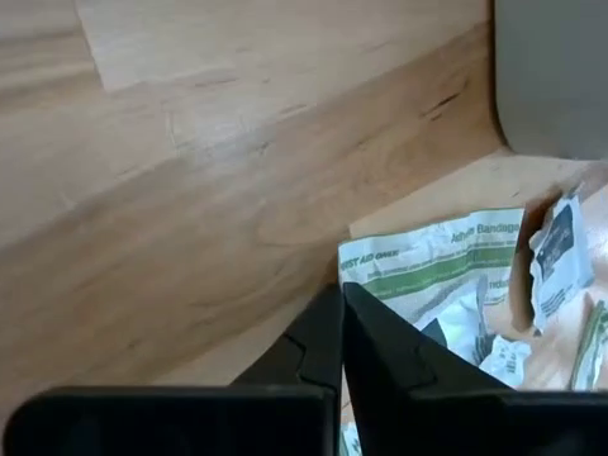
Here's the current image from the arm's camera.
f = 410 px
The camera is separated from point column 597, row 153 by 12.1 cm.
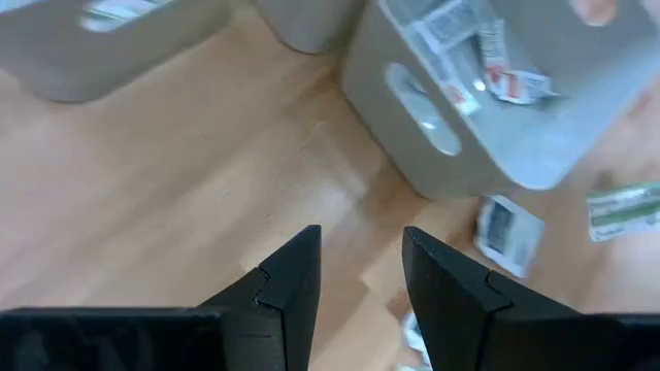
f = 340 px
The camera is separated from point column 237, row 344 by 3.8 cm.
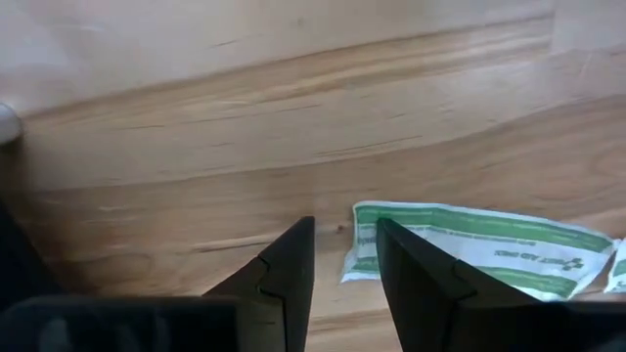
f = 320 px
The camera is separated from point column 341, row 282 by 11.7 cm.
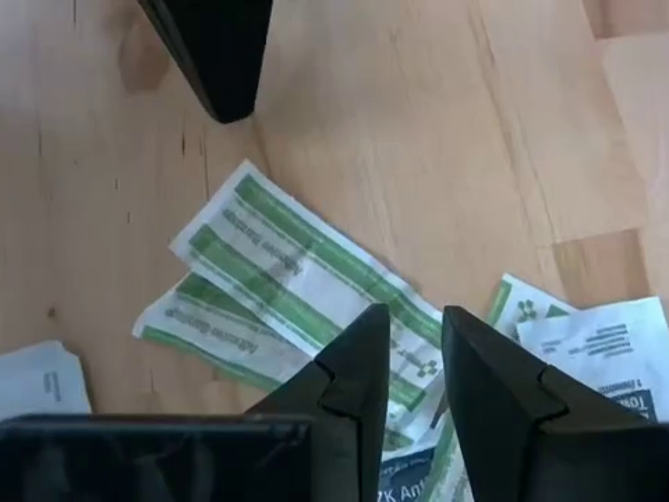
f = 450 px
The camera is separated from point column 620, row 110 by 14.7 cm.
